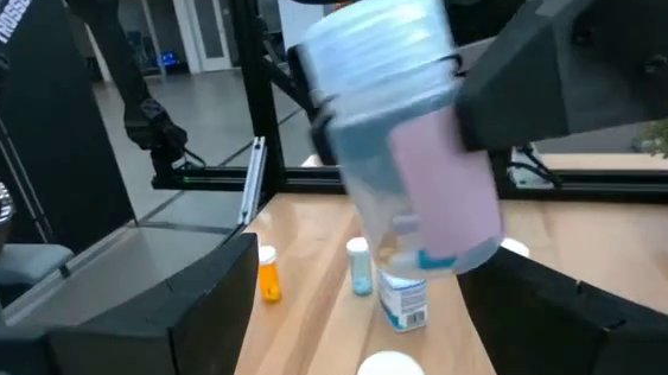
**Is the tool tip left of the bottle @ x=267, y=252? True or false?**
false

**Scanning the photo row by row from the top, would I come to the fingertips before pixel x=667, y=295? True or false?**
true

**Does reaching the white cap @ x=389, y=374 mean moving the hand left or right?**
right

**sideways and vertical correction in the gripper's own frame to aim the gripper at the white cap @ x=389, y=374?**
right 0.037 meters, down 0.156 meters

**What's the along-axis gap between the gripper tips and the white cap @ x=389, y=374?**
about 0.098 meters

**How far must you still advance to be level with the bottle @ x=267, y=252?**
about 0.269 meters

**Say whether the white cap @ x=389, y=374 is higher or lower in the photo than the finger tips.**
lower

